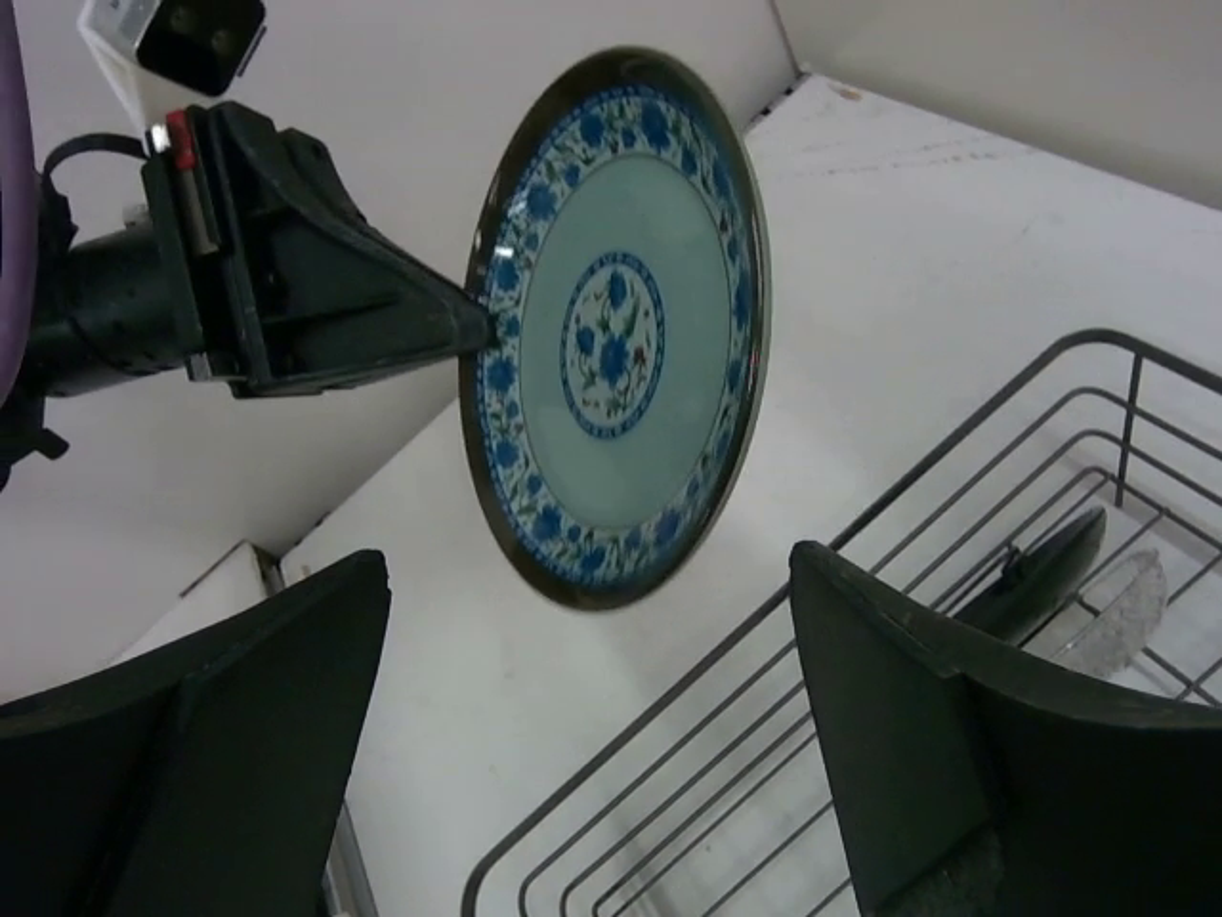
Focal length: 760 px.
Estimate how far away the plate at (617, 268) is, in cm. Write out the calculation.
Actual size: about 14.4 cm
Opposite edges: (597, 609), (634, 50)
Apparent size = sqrt((634 - 597)^2 + (609 - 50)^2) = 560 px
Distance from the camera = focal length * actual size / apparent size = 760 * 14.4 / 560 = 19.5 cm
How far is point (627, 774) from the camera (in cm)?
46.0
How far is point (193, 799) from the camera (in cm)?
8.0
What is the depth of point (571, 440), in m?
0.234
